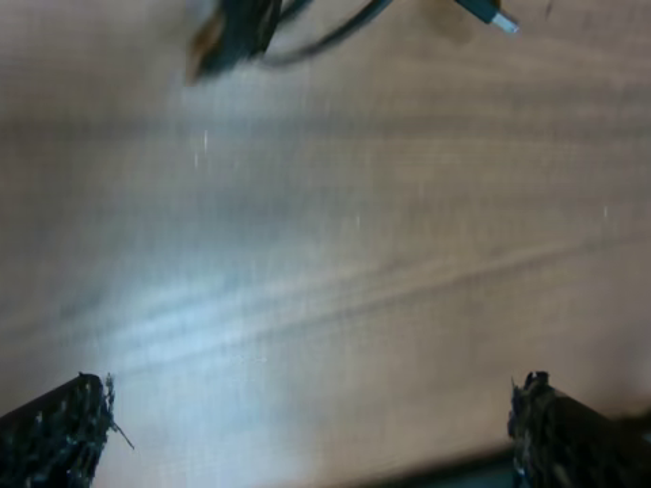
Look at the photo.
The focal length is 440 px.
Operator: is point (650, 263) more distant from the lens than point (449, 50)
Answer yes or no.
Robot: Yes
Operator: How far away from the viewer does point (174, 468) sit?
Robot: 295 mm
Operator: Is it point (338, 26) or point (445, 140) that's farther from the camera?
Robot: Point (445, 140)
